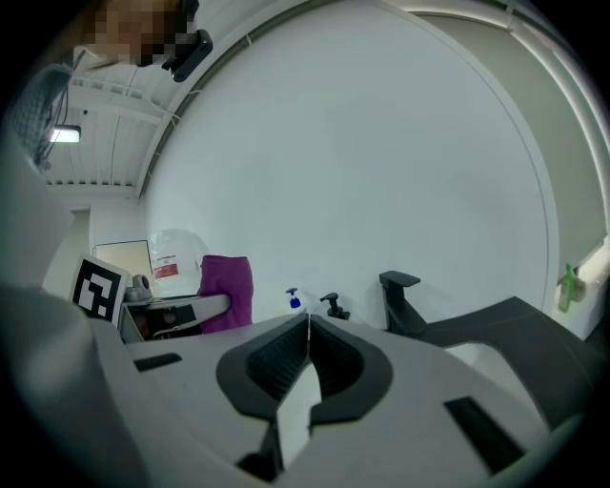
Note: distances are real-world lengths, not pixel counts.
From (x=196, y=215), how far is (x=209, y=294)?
0.772m

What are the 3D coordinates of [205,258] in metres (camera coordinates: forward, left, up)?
(0.168, 0.134, -0.020)

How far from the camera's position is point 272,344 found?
0.065m

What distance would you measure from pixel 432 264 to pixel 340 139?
0.427 metres

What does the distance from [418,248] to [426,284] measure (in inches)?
3.98

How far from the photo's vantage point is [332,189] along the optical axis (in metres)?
0.392

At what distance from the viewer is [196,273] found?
2.352 feet

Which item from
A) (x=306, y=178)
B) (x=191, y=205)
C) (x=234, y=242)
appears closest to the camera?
(x=306, y=178)

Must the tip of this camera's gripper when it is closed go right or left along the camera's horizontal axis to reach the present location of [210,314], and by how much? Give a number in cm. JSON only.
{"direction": "left", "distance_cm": 10.8}

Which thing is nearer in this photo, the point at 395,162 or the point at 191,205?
the point at 395,162

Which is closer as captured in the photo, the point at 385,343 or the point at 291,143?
the point at 385,343

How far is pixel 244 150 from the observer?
0.521 m

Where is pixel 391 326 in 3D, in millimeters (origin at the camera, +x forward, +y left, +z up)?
(285, -201, -196)

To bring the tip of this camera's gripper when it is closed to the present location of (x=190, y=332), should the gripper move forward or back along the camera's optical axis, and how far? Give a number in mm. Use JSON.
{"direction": "forward", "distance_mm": 22}

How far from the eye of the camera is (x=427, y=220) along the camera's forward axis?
0.970 ft

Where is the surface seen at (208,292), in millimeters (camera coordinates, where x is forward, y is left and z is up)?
(160, 127, -62)

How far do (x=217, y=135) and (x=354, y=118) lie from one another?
2.344ft

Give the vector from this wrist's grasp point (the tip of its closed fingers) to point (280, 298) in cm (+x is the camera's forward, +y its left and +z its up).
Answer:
(38.9, 8.5, -14.5)

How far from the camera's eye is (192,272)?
2.259 feet

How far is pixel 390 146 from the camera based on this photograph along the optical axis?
1.015 feet

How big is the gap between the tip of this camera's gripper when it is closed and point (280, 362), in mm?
41

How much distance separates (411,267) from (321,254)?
0.817 feet

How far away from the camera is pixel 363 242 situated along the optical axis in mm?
370

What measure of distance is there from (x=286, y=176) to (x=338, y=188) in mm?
182

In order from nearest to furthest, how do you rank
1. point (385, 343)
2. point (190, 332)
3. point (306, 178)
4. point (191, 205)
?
point (385, 343) < point (190, 332) < point (306, 178) < point (191, 205)

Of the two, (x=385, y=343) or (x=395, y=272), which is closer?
(x=385, y=343)

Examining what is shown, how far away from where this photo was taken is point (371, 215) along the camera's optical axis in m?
0.356
